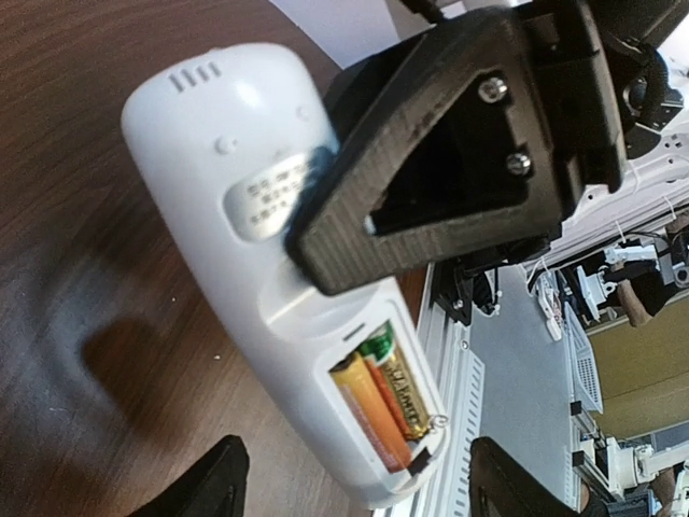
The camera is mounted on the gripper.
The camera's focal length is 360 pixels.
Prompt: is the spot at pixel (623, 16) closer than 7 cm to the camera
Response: no

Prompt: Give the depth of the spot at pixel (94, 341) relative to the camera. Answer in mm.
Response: 150 mm

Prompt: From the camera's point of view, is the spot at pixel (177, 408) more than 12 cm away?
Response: yes

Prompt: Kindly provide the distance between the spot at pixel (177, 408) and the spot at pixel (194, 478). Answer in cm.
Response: 12.1 cm

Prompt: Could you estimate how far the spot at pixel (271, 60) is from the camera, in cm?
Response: 6.6 cm

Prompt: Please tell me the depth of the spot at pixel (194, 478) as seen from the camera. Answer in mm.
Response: 67 mm

